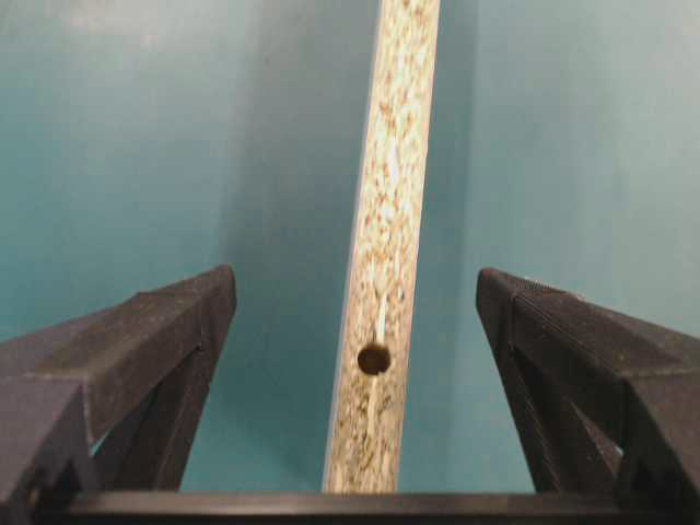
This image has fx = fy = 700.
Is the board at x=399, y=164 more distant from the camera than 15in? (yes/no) no
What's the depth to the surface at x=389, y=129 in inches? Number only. 7.1
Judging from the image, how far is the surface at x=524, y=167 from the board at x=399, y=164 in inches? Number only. 2.7
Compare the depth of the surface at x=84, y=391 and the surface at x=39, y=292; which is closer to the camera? surface at x=84, y=391
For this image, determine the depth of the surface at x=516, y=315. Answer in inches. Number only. 5.4
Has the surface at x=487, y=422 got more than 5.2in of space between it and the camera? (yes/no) yes
